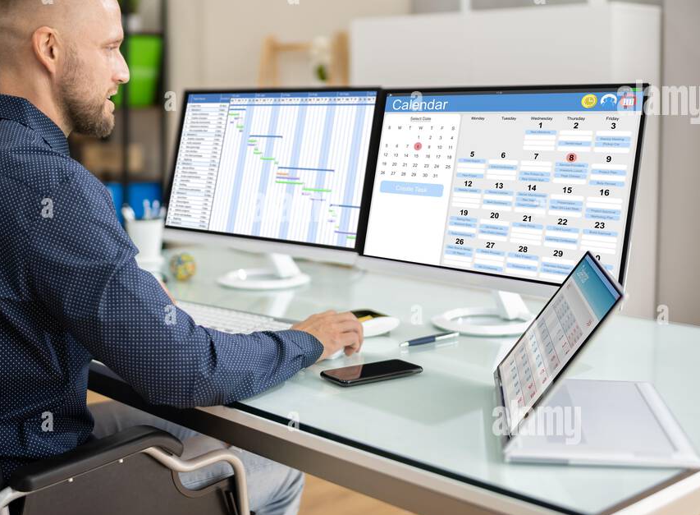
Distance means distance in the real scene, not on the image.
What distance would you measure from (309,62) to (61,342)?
4.45m

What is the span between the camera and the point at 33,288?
148 cm

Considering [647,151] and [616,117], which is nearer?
[616,117]

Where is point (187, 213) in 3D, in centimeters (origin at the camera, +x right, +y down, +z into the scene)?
(-40, -11, 255)

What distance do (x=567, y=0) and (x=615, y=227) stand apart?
2.76m

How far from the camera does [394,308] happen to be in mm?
2250

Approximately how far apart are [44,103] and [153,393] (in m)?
0.54

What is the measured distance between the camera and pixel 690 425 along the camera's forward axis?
4.91 feet

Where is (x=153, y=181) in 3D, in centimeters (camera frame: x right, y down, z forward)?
(-132, -51, 695)

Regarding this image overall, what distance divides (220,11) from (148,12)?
80cm

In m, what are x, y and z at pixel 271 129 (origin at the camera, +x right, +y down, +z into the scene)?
(-0.18, -0.29, 2.38)

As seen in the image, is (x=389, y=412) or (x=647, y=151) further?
(x=647, y=151)

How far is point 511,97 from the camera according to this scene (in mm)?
2015

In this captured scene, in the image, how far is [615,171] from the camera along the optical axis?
187cm

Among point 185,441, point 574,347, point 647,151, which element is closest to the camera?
point 574,347

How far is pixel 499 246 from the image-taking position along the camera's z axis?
2.00 m

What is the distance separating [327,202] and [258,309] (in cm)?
28

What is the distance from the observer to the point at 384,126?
220cm

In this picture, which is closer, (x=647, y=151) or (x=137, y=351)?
(x=137, y=351)

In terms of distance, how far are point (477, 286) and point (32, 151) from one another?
891mm

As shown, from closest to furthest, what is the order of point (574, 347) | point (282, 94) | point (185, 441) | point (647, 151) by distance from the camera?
point (574, 347) < point (185, 441) < point (282, 94) < point (647, 151)

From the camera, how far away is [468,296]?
2.37 m

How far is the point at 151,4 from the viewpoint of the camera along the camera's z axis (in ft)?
22.7
